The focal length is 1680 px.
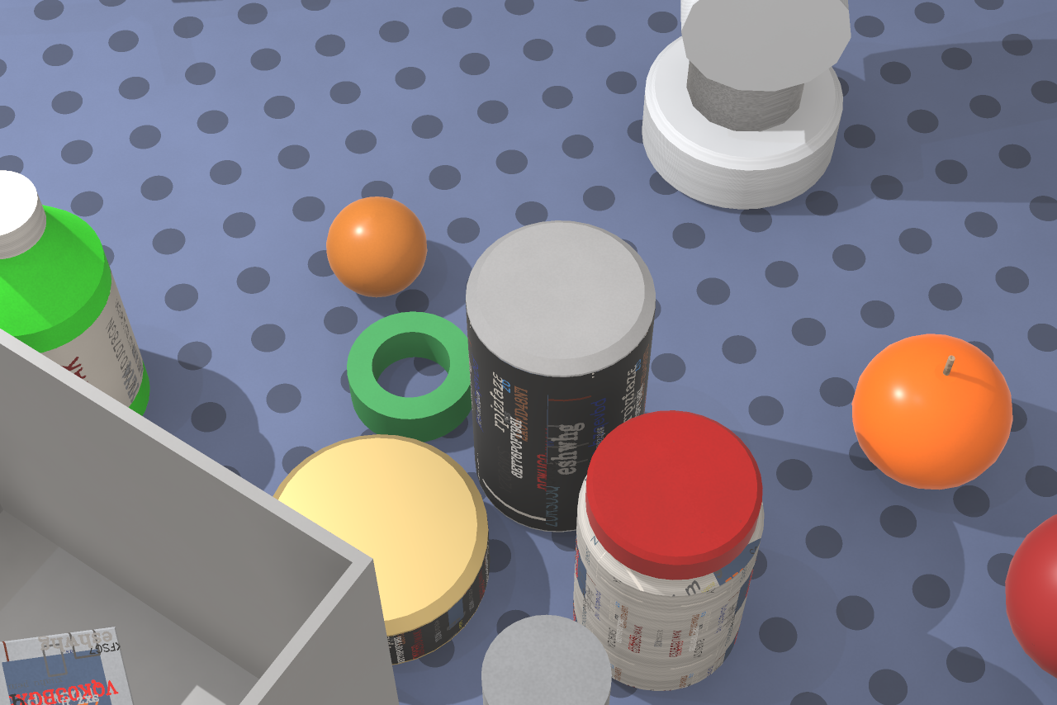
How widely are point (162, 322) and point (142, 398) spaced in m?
0.044

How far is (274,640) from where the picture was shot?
57.7 centimetres

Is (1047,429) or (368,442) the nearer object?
(368,442)

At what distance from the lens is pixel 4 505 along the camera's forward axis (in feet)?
2.173

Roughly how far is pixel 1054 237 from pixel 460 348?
0.889 ft

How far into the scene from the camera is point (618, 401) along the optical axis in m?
0.593

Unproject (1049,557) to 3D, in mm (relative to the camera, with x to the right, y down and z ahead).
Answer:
(185, 73, 599)

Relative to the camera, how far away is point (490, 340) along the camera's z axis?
1.876ft

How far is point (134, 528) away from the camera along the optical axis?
0.577 metres

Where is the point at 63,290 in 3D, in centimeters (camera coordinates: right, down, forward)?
(-16.9, -2.2, 61.2)

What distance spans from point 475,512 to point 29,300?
0.590ft

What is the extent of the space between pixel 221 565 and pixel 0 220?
0.490 feet

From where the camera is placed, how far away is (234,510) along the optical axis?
1.633ft

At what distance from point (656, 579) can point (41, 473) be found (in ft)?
0.722

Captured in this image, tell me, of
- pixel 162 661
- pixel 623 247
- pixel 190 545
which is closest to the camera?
pixel 190 545

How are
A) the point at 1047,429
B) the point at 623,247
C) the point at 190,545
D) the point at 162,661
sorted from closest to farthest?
1. the point at 190,545
2. the point at 623,247
3. the point at 162,661
4. the point at 1047,429

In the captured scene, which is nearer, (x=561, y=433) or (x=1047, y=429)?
(x=561, y=433)

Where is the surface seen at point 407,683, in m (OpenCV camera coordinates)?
(-0.045, 0.124, 0.631)

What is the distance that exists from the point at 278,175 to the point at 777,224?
226 mm

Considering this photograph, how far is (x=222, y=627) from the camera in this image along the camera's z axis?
60.5 centimetres

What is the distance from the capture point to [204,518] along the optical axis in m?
0.521

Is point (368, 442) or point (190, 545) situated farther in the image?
point (368, 442)

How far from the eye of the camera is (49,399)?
0.525 meters
